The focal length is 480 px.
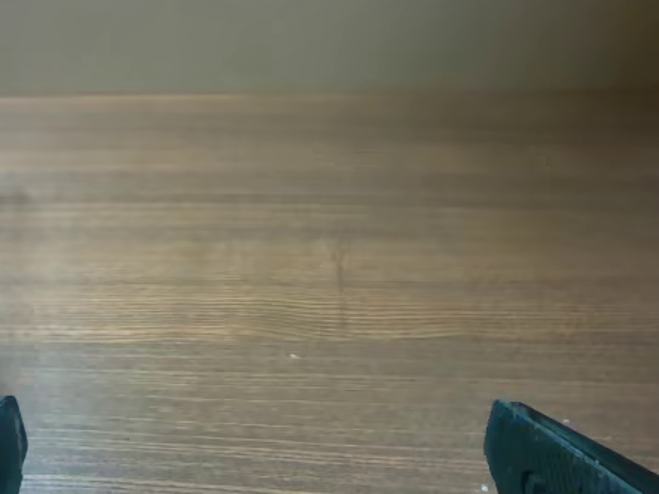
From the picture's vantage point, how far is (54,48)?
522mm

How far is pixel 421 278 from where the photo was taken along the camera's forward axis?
0.357 m

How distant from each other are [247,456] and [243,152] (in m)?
0.310

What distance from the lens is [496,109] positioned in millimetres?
591

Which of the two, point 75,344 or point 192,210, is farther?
point 192,210

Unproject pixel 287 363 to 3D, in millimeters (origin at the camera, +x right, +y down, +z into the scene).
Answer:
(-26, 70, 289)

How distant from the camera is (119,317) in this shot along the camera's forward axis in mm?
302

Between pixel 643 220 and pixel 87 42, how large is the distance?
586mm

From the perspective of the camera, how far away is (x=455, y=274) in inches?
14.29

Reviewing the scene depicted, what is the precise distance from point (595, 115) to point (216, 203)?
45.5 centimetres

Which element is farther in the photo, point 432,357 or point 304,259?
point 304,259

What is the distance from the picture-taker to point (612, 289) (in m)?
0.367

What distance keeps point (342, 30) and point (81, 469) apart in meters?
0.510

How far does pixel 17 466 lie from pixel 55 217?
0.340 metres

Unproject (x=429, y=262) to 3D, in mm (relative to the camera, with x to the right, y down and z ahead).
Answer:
(73, 12, 370)

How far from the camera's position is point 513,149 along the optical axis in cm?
51.6

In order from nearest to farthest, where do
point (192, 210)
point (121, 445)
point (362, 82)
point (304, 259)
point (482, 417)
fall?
point (121, 445) < point (482, 417) < point (304, 259) < point (192, 210) < point (362, 82)

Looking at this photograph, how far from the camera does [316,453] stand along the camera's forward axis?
24.9 cm

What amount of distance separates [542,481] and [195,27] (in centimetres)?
56.5

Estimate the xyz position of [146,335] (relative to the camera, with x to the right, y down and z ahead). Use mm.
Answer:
(-116, 56, 294)

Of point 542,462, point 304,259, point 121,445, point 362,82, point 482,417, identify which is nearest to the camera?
point 542,462

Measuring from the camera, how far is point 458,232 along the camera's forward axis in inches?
15.85
